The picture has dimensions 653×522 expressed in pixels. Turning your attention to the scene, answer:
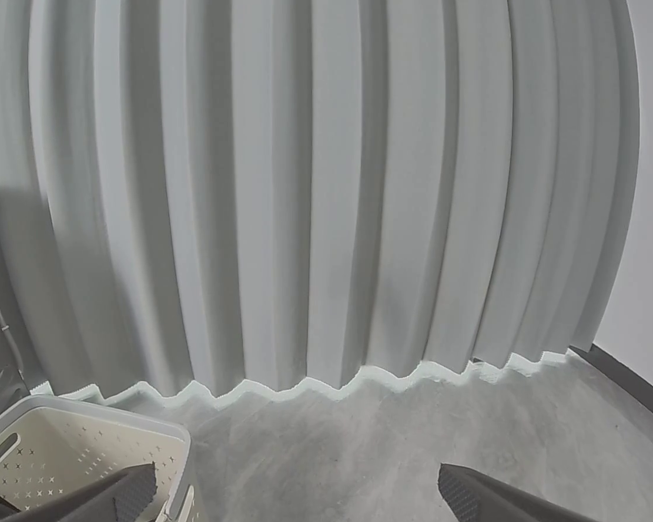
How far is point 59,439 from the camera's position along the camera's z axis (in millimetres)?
388

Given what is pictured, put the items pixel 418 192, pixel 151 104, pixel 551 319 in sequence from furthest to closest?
pixel 551 319 → pixel 418 192 → pixel 151 104

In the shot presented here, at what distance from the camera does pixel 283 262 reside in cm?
83.4

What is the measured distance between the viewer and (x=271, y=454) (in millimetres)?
697

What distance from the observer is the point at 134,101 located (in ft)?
2.111

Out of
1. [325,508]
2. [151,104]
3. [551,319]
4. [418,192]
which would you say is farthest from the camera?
[551,319]

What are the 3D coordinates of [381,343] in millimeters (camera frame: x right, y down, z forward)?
(190, 277, 1017)

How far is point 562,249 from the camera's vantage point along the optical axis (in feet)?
3.327

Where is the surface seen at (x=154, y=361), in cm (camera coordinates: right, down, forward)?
(-52.7, 30.0, 81.5)

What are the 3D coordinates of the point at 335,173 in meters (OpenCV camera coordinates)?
(0.025, -0.232, 0.815)

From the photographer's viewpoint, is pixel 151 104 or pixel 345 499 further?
pixel 151 104

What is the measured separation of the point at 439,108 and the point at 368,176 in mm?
274

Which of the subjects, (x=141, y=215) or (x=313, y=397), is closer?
(x=141, y=215)

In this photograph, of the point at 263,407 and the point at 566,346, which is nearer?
the point at 263,407

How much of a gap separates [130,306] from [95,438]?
493mm

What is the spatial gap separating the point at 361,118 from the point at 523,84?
58.2 centimetres

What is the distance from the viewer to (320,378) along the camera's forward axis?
3.213ft

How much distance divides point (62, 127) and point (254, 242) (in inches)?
24.62

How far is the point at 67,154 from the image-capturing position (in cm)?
64.4

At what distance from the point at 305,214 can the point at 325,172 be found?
0.414 ft

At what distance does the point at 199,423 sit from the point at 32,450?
50.4 centimetres

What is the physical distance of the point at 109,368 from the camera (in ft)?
2.616

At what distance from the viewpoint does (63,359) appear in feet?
2.512
